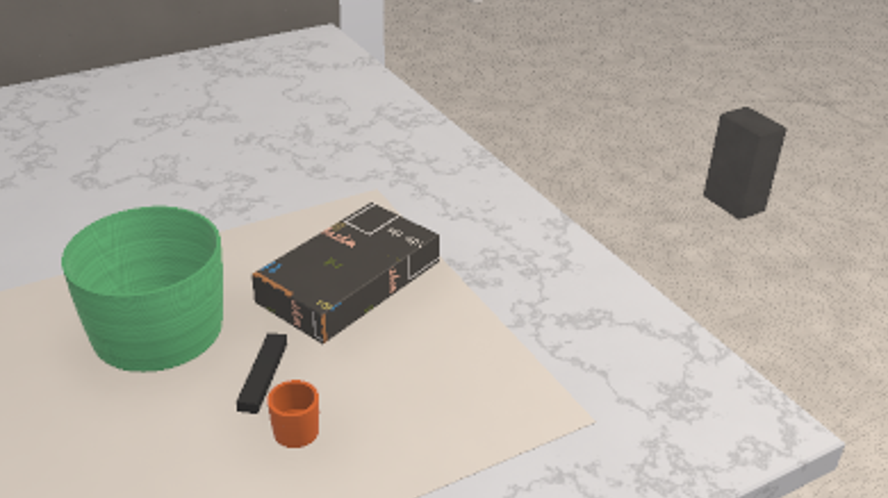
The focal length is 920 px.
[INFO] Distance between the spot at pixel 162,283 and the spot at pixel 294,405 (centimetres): 19 centimetres
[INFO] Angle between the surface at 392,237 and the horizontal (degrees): 0°
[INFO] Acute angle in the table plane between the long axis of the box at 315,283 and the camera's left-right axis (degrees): 51°
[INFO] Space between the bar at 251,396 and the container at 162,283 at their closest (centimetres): 4 centimetres
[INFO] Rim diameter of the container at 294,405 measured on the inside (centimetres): 3 centimetres
